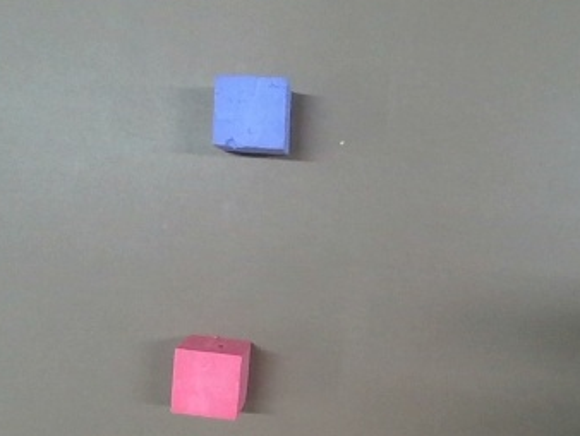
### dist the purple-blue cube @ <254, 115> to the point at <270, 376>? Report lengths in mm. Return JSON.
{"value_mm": 247}

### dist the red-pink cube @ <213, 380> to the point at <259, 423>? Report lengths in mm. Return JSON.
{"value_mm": 89}

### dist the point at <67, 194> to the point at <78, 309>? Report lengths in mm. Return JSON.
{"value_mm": 111}

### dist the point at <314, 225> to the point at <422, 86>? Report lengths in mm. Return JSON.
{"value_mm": 162}

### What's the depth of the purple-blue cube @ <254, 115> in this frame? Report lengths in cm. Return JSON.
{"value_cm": 57.3}

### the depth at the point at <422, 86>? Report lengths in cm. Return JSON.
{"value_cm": 62.2}

